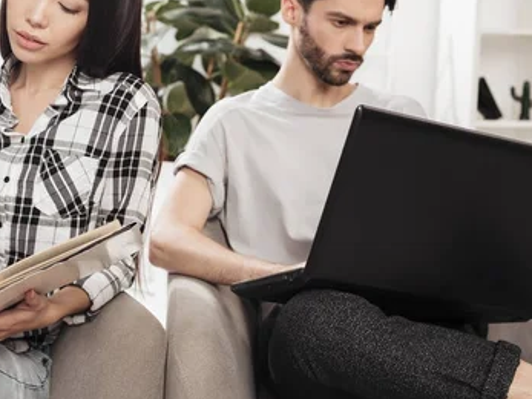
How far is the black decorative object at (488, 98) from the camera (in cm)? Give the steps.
Edge pixels: (479, 77), (499, 119)
Physical size ≈ 14.4 cm
Size in the image = √((499 − 479)² + (119 − 77)²) = 47 px
Focal length ≈ 1010 px
Depth = focal length × physical size / size in the image = 1010 × 14.4 / 47 = 309.4 cm
